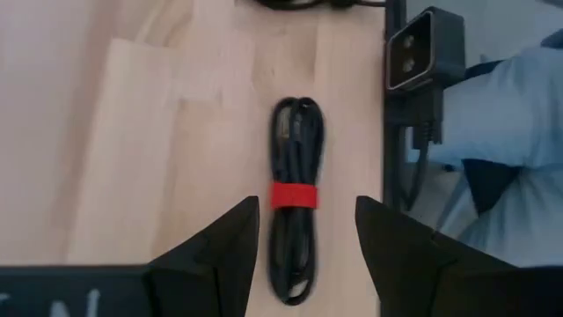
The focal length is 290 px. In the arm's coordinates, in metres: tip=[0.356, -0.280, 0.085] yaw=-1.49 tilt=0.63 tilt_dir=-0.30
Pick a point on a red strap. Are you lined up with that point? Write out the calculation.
Red strap: at (292, 195)
Spot straight below the gripper: (273, 217)
Error right in the image ≈ 0.009 m
Error up in the image ≈ 0.012 m
Image right, in the arm's axes = (cos(yaw), sin(yaw)) = (cos(-1.49), sin(-1.49)) = (0.081, -0.997)
Image up, in the arm's axes = (-sin(yaw), cos(yaw)) = (0.997, 0.081)
Move = error right × image right + error up × image up = 0.009 × (0.081, -0.997) + 0.012 × (0.997, 0.081) = (0.013, -0.008) m
Goal = tip + move = (0.356, -0.280) + (0.013, -0.008) = (0.369, -0.288) m
Distance to move = √(0.013² + (-0.008)²) = 0.015 m
Lined up (within 0.02 m)? 0.015 < 0.02, so yes
